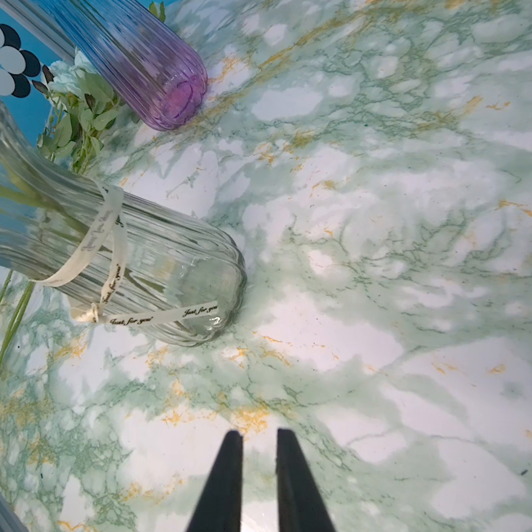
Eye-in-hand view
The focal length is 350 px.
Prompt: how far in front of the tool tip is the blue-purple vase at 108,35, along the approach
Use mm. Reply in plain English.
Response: 357 mm in the pointing direction.

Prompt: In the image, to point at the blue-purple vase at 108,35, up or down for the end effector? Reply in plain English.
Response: Up, in its own frame.

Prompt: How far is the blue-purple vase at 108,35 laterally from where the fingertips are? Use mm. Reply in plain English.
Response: Estimate: 151 mm to the left.

